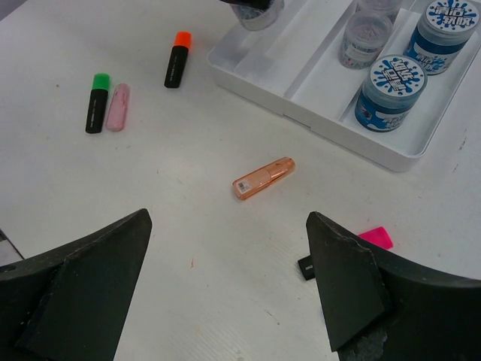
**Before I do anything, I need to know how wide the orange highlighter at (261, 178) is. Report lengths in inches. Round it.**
1 in

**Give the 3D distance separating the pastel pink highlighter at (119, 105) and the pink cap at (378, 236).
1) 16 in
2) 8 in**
1) 16 in

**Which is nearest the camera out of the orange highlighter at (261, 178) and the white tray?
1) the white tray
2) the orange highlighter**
2) the orange highlighter

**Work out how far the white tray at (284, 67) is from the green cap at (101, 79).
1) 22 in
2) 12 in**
2) 12 in

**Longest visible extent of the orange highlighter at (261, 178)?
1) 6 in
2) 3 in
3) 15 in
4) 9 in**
2) 3 in

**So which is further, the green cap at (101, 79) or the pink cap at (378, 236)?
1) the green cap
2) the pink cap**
1) the green cap

